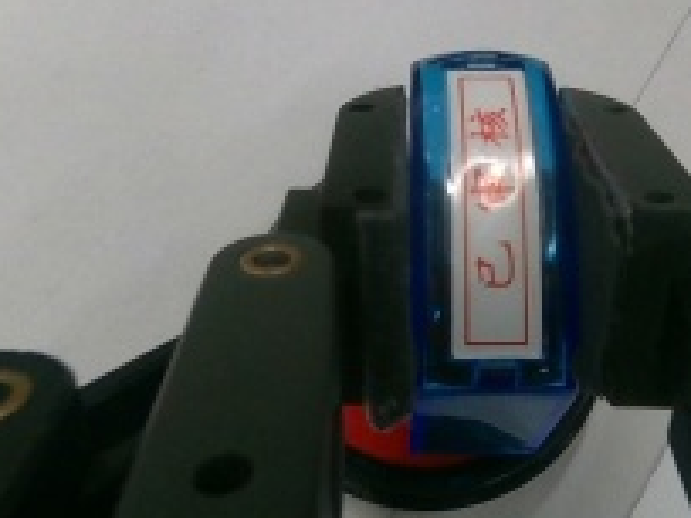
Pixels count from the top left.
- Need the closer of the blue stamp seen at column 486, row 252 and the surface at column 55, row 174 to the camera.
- Closer: the blue stamp seen at column 486, row 252
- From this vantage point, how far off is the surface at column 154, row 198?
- Depth: 16.2 centimetres.
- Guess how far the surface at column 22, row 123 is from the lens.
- It's roughly 17.0 centimetres from the lens.
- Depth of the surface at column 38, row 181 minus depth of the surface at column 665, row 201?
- By about 8.3 centimetres.
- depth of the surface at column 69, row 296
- That's 15.4 centimetres.
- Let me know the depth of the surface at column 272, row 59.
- Close to 17.5 centimetres.
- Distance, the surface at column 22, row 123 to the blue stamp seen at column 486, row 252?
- Just about 12.2 centimetres.
